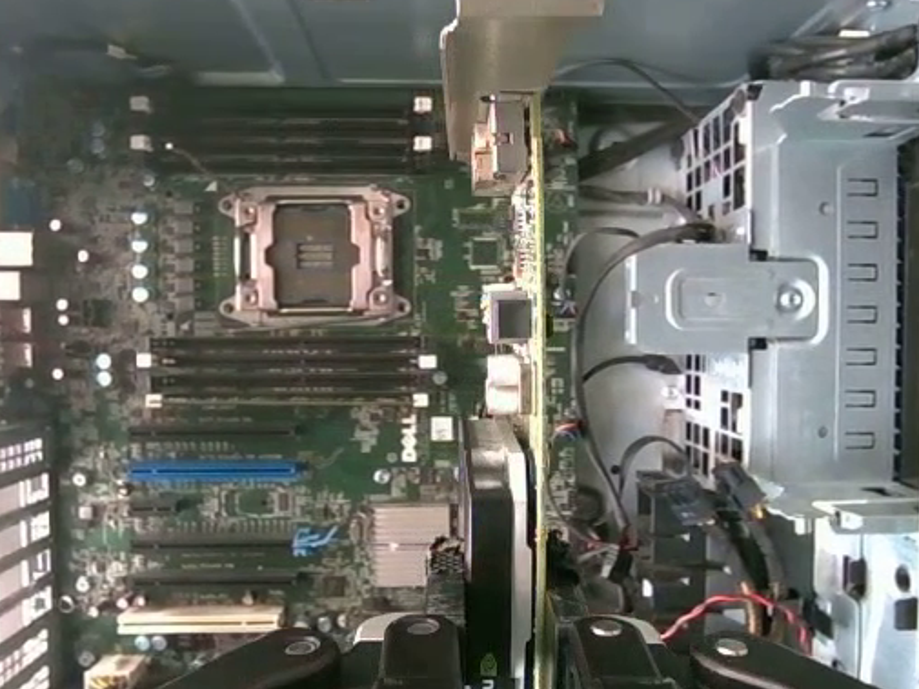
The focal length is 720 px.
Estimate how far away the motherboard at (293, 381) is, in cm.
39.1
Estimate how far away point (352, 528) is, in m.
0.39
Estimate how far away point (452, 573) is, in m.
0.14
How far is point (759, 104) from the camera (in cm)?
31.5
